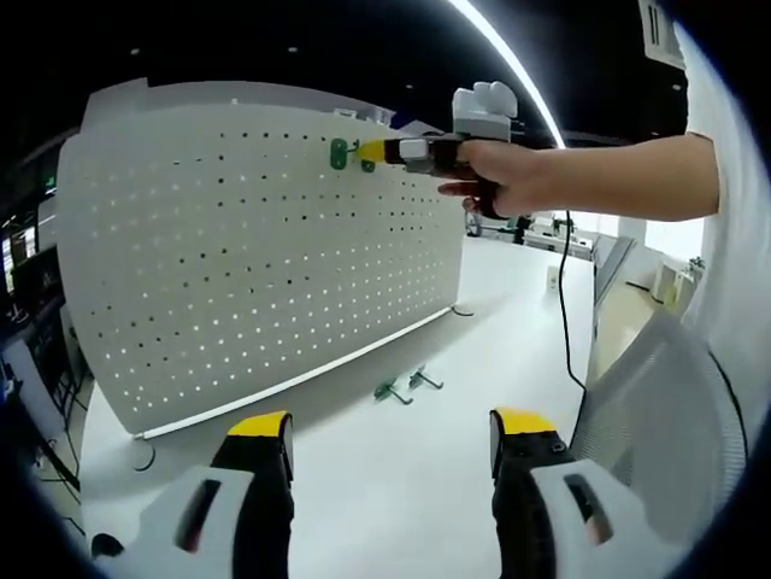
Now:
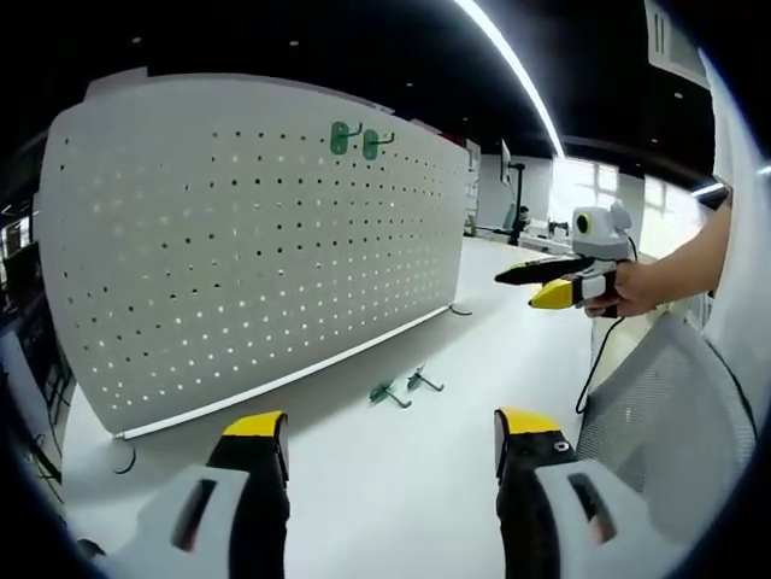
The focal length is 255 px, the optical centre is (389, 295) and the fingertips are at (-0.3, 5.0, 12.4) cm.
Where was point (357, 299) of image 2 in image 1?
[361, 304]
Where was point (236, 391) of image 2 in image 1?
[251, 391]
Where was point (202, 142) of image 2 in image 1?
[210, 165]
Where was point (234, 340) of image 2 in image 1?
[247, 345]
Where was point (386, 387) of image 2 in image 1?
[389, 385]
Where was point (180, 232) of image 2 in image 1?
[193, 248]
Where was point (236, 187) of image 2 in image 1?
[244, 205]
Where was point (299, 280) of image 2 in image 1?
[306, 288]
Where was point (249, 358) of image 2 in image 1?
[262, 361]
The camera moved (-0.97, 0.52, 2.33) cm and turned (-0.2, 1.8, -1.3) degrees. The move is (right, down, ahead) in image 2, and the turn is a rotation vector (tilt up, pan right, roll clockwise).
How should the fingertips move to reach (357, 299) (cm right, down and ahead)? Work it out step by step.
Match in image 1: (361, 304)
Lens distortion: small
With the camera's turn undone = (361, 304) rotated by (0.2, -1.8, 1.3) degrees = (353, 302)
Parallax in x = 353 − 357 = -4 px, too small to triangulate
Depth ≈ 37.6 cm
Right of the camera = (x − centre x) × depth ÷ focal length = (357 − 389) × 37.6 ÷ 255 = -4.7 cm
Down from the camera = (y − centre y) × depth ÷ focal length = (299 − 295) × 37.6 ÷ 255 = 0.6 cm
From the fingertips = (right, down, depth) − fingertips = (-4.7, 0.6, 37.6) − (-0.3, 5.0, 12.4) = (-4.4, -4.4, 25.2) cm
Would closing now pinch that exact spot? no
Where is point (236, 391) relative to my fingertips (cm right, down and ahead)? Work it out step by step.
Match in image 1: (251, 391)
Lens distortion: too large to triangulate
Depth ≈ 26.3 cm
Right of the camera ≈ -19.2 cm
Down from the camera ≈ 12.1 cm
From the fingertips = (right, down, depth) − fingertips = (-19.2, 12.1, 26.3) − (-0.3, 5.0, 12.4) = (-18.9, 7.1, 13.9) cm
Would closing now pinch that exact spot? no
